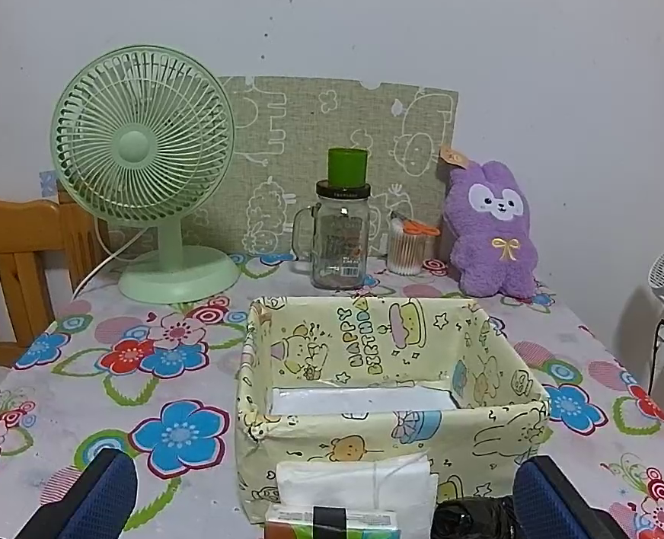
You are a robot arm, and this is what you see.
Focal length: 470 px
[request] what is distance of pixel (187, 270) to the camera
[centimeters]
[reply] 62.2 centimeters, roughly.
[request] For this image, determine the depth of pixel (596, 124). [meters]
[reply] 0.711 meters or so.
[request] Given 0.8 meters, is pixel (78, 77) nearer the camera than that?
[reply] yes
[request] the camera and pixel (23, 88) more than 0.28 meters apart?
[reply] yes
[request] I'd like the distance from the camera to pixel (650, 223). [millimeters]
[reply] It's about 784 millimeters away.
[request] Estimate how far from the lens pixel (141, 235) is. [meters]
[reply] Roughly 0.725 meters from the viewpoint.
